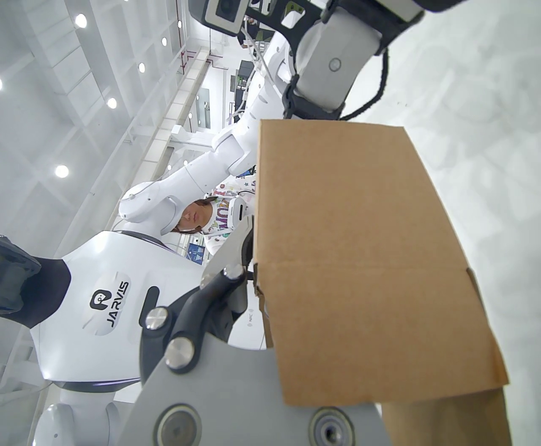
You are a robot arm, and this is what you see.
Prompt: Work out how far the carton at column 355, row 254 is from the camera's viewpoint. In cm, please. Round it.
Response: 7 centimetres

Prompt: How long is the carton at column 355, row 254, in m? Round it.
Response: 0.11 metres

